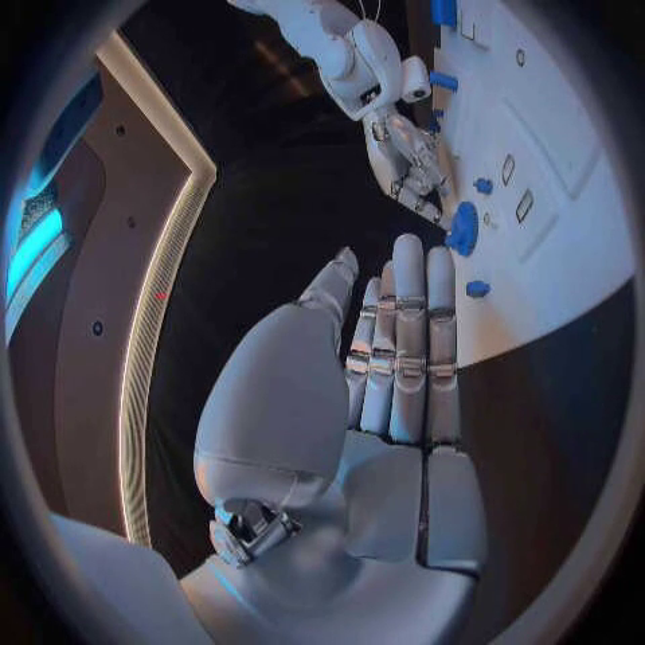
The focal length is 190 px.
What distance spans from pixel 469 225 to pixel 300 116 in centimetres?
176.1

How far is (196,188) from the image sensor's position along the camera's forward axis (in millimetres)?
1336

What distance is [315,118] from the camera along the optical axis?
127.4 centimetres

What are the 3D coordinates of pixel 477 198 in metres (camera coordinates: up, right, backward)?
(0.117, 0.179, -0.154)

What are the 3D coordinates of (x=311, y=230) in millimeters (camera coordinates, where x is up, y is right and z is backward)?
(421, -91, -1017)

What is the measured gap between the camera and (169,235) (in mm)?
1144

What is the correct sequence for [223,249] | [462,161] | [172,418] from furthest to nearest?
[223,249], [172,418], [462,161]

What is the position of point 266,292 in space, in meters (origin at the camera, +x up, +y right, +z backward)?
(0.123, -0.319, -0.945)

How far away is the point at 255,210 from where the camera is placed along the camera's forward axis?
1.15 m

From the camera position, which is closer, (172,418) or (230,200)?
(172,418)

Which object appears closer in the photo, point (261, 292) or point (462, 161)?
point (462, 161)

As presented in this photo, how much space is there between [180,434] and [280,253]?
3.389 feet

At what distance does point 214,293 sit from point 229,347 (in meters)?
0.33

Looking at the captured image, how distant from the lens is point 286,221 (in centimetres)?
106.7

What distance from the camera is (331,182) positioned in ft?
3.62

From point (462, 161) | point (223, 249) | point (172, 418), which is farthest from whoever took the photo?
point (223, 249)

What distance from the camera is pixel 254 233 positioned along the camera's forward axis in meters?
1.09

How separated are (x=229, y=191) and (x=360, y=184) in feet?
3.62

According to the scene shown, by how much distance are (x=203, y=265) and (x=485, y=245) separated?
1435mm

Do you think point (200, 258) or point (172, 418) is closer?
point (172, 418)

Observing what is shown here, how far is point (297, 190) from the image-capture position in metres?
1.13

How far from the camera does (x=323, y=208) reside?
1049mm

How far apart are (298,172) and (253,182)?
0.40 meters
